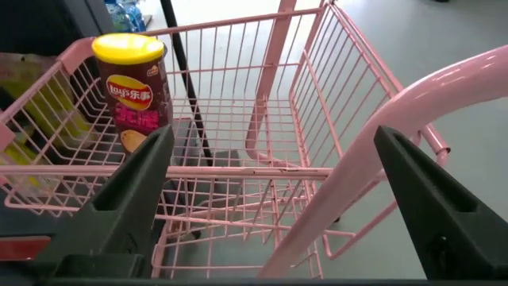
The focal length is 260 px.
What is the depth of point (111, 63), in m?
0.23
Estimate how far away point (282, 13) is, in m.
0.40
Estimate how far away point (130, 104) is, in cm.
25.7
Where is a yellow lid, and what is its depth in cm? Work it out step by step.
Location: (121, 48)
Endpoints: (93, 49), (163, 49)
Size in pixels = 163 − 93 = 70 px
Actual size ≈ 6.0 cm
Depth = focal length × actual size ÷ size in pixels = 260 × 6.0 ÷ 70 = 22.3 cm
